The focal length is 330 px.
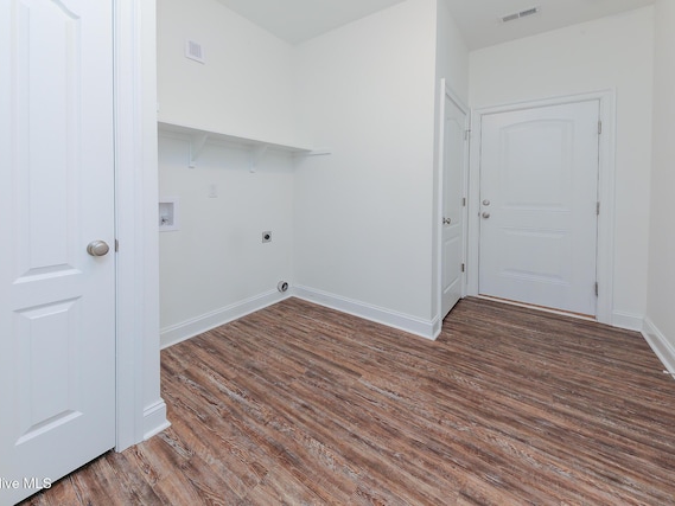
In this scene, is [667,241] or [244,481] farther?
[667,241]

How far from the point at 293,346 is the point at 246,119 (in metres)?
1.99

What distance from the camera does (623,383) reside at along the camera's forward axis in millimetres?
2104

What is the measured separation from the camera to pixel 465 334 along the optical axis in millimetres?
2773

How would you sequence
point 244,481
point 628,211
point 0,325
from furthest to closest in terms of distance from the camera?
point 628,211 > point 244,481 > point 0,325

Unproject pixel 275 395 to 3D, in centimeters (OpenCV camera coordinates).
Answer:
(-36, 81, 187)

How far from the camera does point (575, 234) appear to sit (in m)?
3.18

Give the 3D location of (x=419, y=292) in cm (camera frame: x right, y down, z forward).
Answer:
(67, 32, 275)

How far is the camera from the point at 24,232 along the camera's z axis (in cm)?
110

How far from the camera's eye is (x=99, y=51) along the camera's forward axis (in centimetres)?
124

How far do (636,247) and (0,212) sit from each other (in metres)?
4.11

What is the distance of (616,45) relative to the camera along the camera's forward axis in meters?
2.87

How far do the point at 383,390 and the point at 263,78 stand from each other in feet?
9.35

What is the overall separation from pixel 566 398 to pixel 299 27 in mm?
3486

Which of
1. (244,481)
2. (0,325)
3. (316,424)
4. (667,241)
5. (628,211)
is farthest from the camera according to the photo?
(628,211)

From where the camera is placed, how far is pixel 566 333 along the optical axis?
9.31ft

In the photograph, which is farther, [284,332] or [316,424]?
[284,332]

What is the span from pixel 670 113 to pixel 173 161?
3.52 meters

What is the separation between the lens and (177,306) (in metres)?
2.46

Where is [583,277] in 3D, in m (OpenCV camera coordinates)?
(2.29, 0.23, 3.18)

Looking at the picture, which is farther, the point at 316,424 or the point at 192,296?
the point at 192,296

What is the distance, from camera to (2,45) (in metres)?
1.02

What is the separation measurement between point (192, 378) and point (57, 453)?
2.56 feet
